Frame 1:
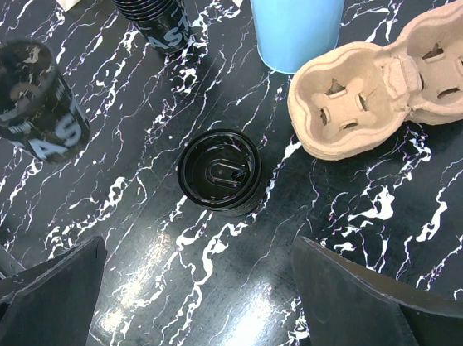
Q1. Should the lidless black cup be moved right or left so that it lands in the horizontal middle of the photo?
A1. Right.

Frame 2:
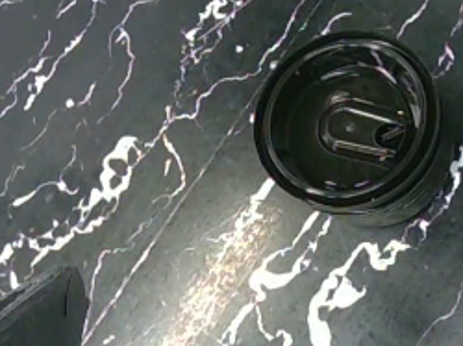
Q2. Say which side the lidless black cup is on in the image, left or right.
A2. Right.

